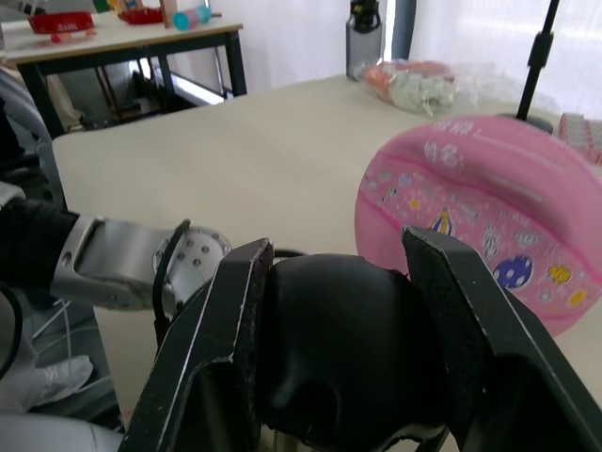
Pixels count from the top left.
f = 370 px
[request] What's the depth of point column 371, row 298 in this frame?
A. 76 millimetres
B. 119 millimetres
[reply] A.
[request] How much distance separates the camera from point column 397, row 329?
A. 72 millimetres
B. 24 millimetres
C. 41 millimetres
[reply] A.
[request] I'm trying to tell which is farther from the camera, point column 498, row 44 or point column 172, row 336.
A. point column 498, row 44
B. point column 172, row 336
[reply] A.
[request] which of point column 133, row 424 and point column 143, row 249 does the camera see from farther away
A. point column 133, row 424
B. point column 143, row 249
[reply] B.
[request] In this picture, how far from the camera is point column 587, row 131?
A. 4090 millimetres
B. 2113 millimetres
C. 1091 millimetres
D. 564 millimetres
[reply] D.
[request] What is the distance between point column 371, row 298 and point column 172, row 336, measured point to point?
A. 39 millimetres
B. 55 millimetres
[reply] A.
